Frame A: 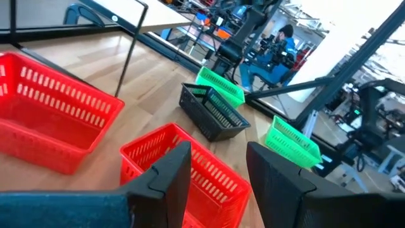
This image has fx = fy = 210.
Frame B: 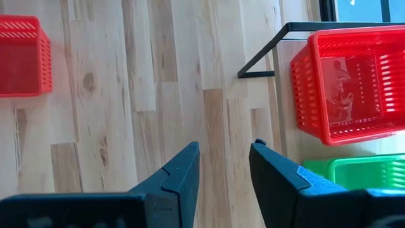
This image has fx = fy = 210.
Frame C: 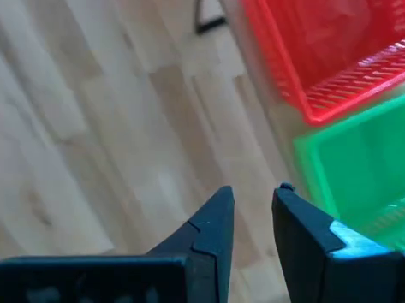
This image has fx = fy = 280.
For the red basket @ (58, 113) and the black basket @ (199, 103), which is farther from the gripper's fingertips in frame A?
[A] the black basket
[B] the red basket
[A]

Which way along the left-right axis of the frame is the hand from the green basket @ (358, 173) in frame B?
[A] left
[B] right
[A]

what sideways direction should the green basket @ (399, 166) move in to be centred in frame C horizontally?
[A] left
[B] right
[A]

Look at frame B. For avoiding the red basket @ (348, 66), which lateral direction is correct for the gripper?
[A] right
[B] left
[B]

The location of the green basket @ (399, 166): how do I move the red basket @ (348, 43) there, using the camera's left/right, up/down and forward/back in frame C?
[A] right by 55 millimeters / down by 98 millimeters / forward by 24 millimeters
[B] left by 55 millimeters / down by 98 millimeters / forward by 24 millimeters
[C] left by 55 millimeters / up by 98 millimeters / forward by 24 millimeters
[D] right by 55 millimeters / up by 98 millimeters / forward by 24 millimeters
[A]

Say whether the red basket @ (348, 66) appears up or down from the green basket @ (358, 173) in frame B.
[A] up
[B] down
[A]

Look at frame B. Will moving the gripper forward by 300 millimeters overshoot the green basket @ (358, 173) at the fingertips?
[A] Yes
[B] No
[A]

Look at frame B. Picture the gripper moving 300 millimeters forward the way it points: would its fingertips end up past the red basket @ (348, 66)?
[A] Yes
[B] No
[A]

